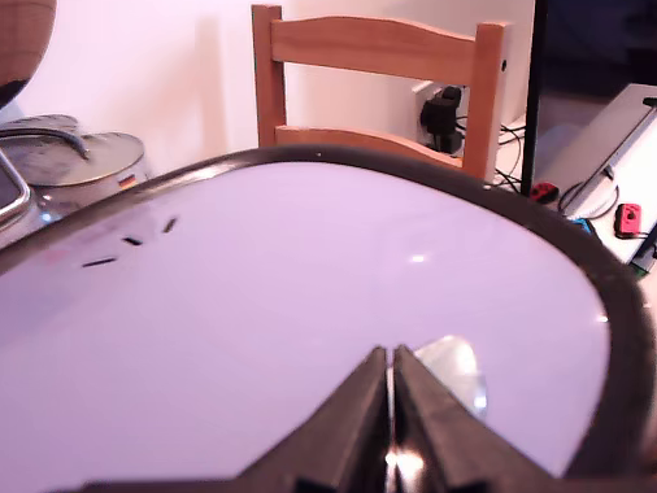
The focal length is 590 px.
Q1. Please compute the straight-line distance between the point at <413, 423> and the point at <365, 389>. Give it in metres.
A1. 0.013 meters

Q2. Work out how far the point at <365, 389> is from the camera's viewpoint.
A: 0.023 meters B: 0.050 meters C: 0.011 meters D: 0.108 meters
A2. D: 0.108 meters

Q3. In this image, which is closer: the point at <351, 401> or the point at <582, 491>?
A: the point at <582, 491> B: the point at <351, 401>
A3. A: the point at <582, 491>

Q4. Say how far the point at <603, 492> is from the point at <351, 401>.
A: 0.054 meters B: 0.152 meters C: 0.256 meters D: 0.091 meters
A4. A: 0.054 meters

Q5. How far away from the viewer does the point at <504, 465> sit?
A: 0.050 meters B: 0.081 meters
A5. B: 0.081 meters

